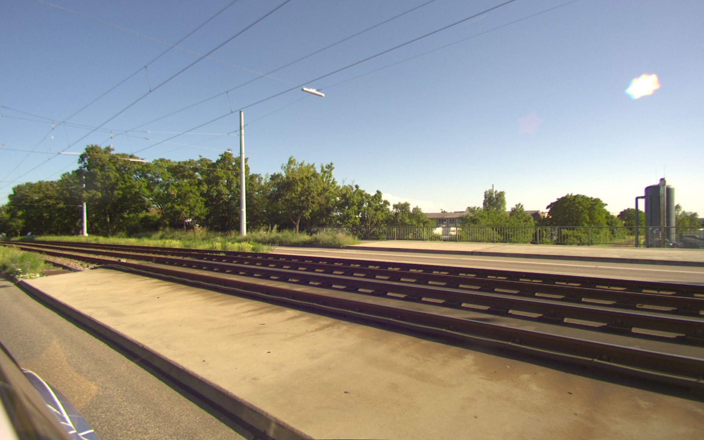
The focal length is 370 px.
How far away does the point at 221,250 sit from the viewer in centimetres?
1886

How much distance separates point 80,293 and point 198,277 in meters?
2.49

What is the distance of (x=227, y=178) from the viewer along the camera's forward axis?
42.6m

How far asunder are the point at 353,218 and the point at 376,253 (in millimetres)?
13979

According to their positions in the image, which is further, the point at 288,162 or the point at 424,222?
the point at 288,162

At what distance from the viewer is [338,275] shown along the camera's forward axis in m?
9.43

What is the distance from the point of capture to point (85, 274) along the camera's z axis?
35.3 ft

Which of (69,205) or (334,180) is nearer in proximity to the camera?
(334,180)

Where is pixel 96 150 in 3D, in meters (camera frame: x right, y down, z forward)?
(-36.31, -9.60, 53.08)

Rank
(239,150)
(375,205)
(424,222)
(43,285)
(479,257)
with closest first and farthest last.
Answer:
(43,285) → (479,257) → (424,222) → (239,150) → (375,205)

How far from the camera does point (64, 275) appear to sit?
36.2 feet

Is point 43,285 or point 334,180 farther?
point 334,180

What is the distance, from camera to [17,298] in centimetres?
823

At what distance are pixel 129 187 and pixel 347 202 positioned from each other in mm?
33672

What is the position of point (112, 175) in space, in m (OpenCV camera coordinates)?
(-33.03, -5.95, 51.53)

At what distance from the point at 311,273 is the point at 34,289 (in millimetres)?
6511

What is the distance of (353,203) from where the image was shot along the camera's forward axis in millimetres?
32304

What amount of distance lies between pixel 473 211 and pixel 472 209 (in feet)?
3.56

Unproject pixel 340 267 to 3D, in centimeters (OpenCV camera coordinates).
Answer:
(-20, 146, 1124)

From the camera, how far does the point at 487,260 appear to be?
14641 millimetres

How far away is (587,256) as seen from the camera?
45.7 ft

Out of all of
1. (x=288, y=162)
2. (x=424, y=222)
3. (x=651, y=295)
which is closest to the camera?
(x=651, y=295)

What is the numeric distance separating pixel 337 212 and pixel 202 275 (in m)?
25.6
